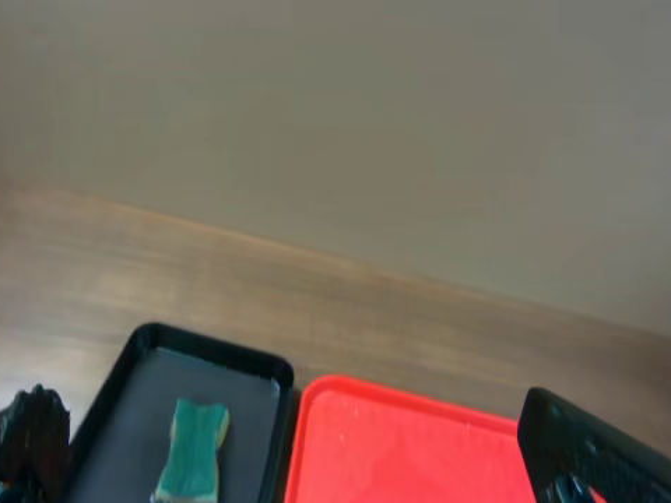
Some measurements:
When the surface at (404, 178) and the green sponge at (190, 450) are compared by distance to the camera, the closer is the green sponge at (190, 450).
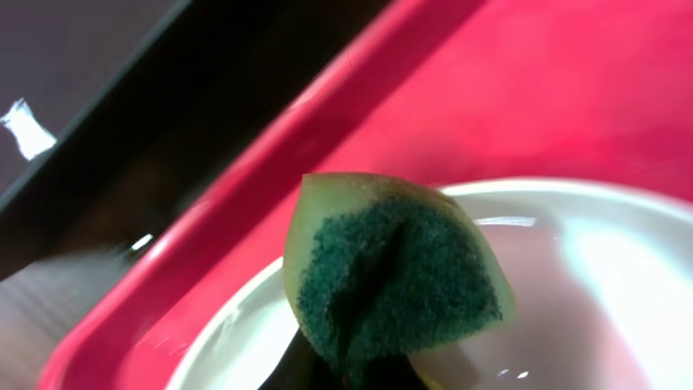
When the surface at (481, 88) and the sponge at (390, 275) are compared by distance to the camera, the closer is the sponge at (390, 275).
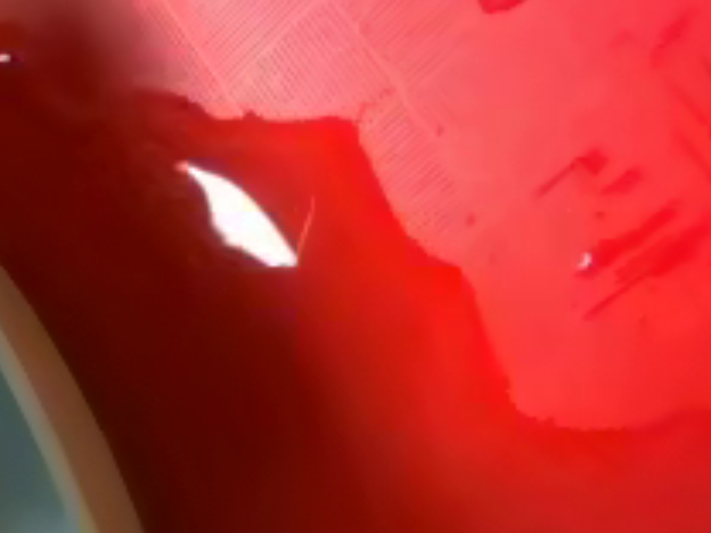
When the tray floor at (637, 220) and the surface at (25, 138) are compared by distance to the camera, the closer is the tray floor at (637, 220).
